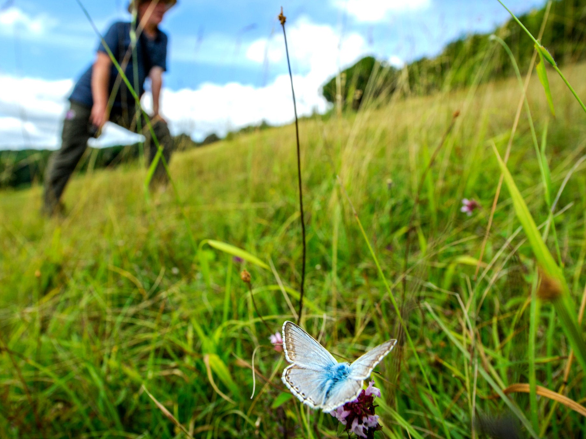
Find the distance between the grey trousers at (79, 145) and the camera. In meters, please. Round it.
2.88 meters.
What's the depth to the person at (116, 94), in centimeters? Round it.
300 centimeters.
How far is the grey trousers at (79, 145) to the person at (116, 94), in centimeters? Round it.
44 centimeters.
